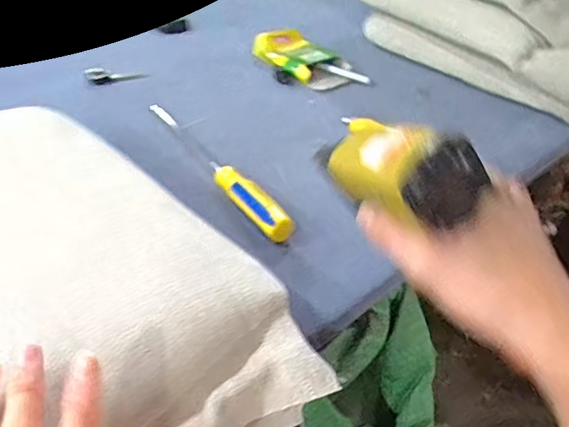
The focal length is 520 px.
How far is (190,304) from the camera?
1.158ft

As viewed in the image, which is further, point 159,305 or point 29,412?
point 159,305

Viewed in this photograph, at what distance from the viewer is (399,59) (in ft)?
2.805

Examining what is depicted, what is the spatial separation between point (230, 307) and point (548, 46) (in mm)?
561

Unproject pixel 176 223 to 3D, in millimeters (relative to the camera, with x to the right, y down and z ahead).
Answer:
(-84, 8, 405)

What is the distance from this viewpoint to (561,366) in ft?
0.874

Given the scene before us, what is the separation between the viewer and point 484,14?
0.701 metres

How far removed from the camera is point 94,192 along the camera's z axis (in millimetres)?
425

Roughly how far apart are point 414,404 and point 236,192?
368mm

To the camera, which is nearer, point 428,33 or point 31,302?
point 31,302

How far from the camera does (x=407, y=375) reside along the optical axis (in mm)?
665

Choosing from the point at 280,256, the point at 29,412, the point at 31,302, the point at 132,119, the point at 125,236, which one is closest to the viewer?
the point at 29,412

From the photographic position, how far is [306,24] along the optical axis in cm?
97.3

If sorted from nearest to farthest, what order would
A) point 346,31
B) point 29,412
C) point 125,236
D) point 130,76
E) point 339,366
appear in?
point 29,412
point 125,236
point 339,366
point 130,76
point 346,31

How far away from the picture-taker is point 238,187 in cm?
51.8

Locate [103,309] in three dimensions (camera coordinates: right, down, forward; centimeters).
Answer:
(-12.0, 6.3, 34.6)

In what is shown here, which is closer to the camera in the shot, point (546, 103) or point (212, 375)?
point (212, 375)

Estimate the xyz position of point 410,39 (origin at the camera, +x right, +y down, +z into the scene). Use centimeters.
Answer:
(20.0, -27.7, 83.4)

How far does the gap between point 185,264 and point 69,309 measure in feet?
0.267

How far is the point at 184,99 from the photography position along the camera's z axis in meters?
0.699

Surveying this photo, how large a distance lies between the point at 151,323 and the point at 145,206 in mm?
111

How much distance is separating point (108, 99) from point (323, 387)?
48.9 centimetres

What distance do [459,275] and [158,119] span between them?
47.3 cm
